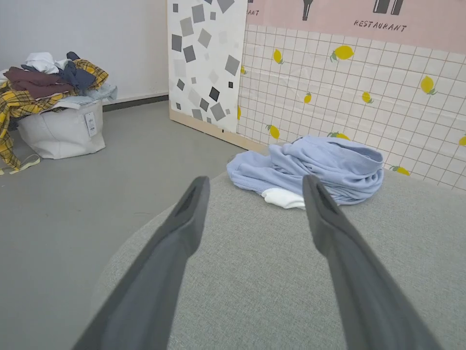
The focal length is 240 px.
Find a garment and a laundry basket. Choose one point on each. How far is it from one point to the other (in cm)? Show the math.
Garment: pixel (325, 166), depth ≈ 35.1 cm
Laundry basket: pixel (60, 133), depth ≈ 106.8 cm
Difference in the image plane ≈ 98.3 cm
Depth difference = 106.8 − 35.1 = 71.7 cm
Straight-line distance = √(difference in the image plane² + depth difference²) = √(98.3² + 71.7²) = 121.7 cm
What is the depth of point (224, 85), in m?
1.27
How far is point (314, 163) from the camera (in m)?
0.35
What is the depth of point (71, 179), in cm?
101.7
